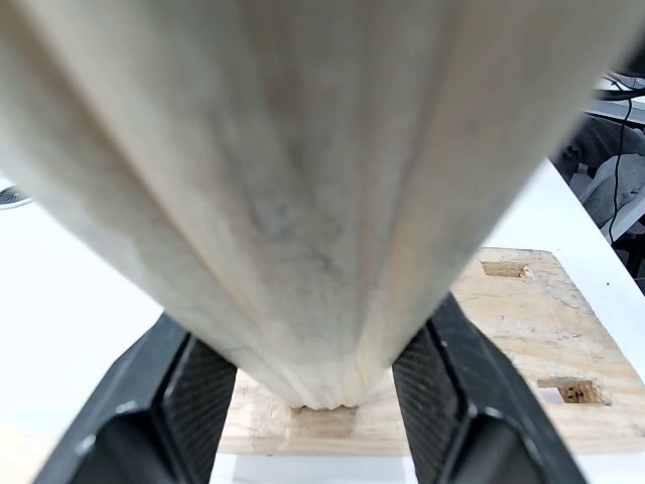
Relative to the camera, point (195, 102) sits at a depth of 3 centimetres.
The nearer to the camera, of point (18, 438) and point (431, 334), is point (431, 334).
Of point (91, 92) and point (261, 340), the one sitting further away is point (261, 340).
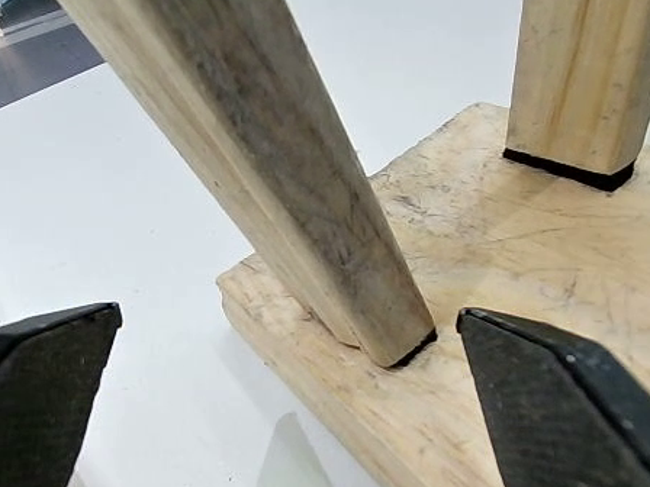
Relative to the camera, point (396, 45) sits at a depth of 33 centimetres.
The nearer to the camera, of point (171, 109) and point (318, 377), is point (171, 109).
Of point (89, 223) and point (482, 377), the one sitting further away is point (89, 223).
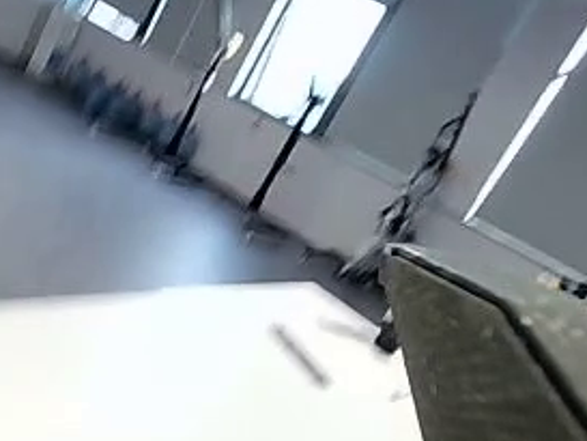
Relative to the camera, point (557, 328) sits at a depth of 7 centimetres.
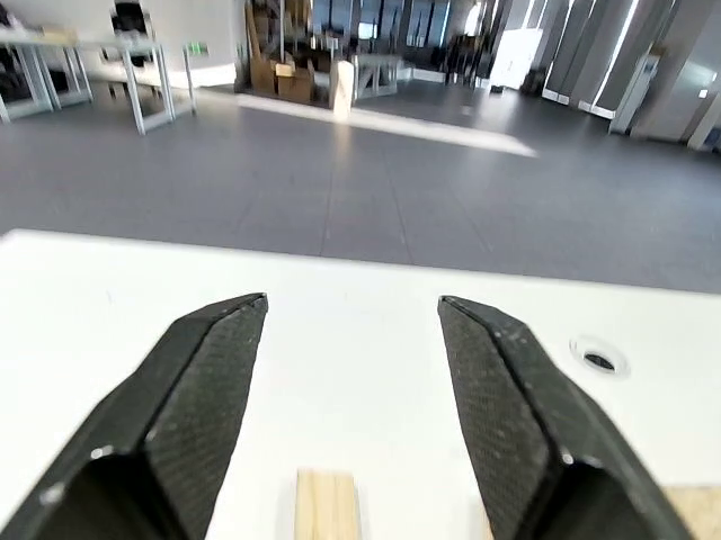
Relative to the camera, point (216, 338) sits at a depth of 7 centimetres.
